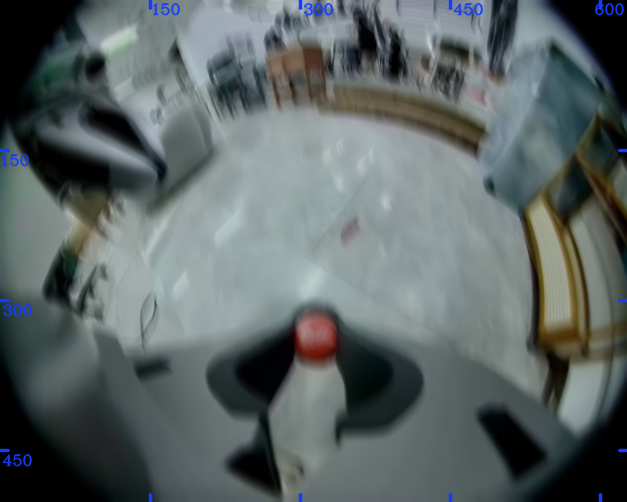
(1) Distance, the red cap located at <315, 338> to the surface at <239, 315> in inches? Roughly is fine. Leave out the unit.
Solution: 13
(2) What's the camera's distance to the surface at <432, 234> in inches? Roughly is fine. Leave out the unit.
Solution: 16
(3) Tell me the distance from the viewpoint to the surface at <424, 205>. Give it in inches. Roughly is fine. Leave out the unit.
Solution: 18
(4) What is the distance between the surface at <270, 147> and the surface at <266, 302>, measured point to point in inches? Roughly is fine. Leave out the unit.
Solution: 36
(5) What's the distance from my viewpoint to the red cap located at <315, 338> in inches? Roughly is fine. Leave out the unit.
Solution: 4
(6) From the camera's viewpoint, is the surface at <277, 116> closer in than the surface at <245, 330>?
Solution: No.
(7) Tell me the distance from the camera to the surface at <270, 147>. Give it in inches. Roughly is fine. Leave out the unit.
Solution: 31
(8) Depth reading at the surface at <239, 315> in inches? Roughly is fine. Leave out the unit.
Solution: 14
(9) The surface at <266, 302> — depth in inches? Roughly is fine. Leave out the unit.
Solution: 14
